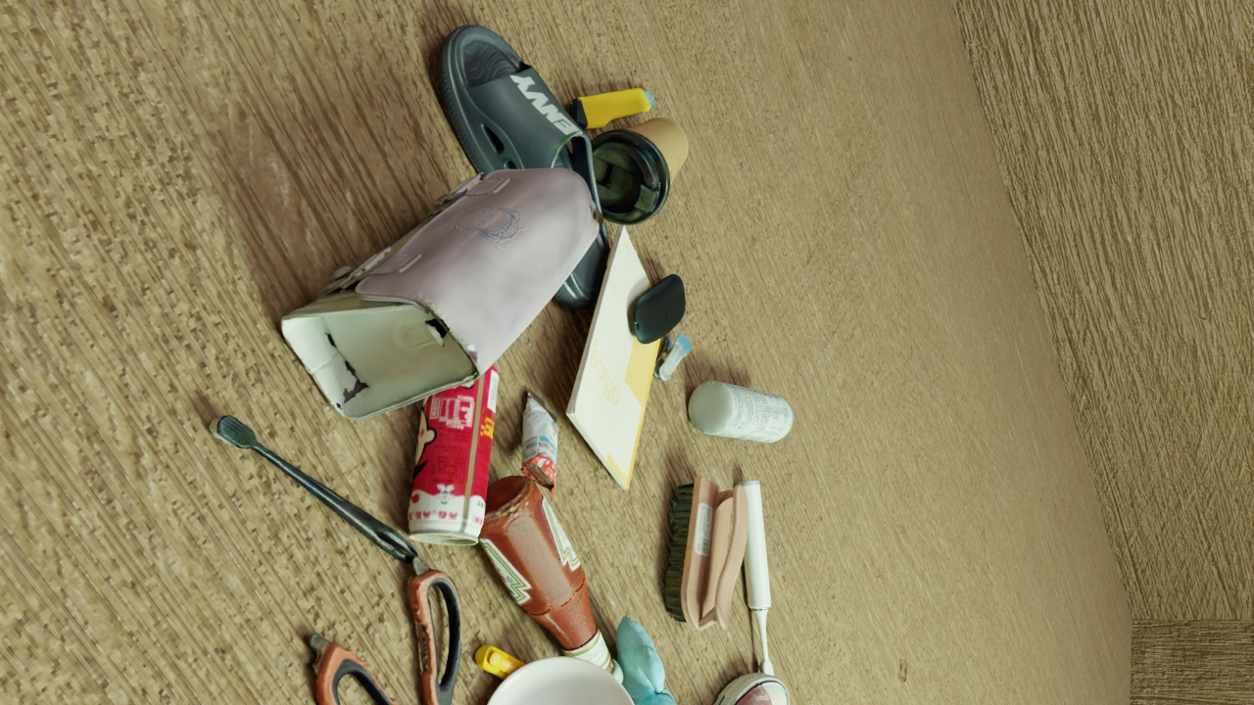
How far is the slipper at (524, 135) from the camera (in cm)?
78.6
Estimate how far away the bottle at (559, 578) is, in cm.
71.3
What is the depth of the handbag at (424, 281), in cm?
62.2
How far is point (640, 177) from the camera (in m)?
0.852
